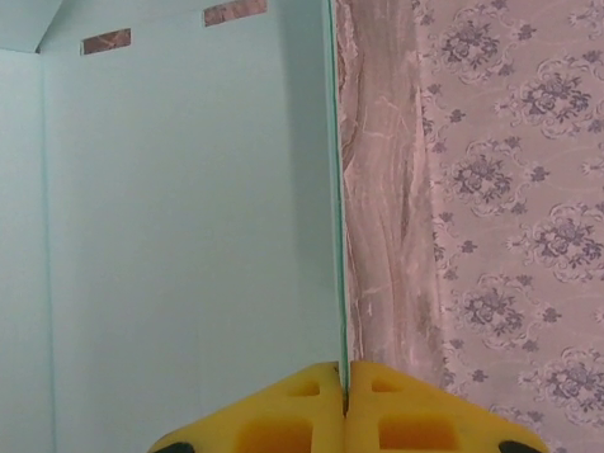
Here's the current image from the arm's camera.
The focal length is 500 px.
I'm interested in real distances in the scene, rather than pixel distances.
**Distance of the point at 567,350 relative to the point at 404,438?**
Going straight from the point at 404,438 to the point at 567,350 covers 378 mm.

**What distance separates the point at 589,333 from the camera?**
The depth of the point at 589,333 is 376 mm.

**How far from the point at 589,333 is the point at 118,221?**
The point at 118,221 and the point at 589,333 sit about 364 mm from each other.

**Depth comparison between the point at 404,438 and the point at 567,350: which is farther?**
Of the two, the point at 404,438 and the point at 567,350, the farther is the point at 567,350.

